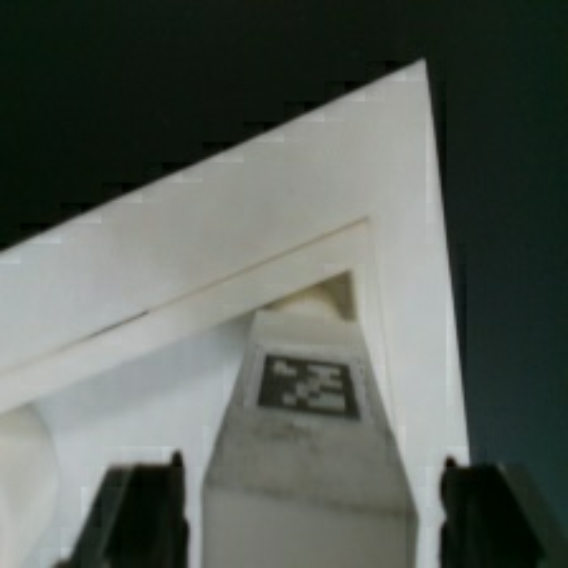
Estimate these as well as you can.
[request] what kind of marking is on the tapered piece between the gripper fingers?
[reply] it has a dark square tag with a blocky, pixel-like pale pattern.
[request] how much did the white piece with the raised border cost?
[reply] i can't tell the price of it from a photo.
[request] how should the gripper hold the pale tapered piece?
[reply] squeeze its opposite sides gently and evenly
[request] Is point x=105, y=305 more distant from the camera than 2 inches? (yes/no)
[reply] yes
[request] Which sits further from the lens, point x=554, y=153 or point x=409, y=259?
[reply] point x=554, y=153
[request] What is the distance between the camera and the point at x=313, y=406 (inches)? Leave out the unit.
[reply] 3.1
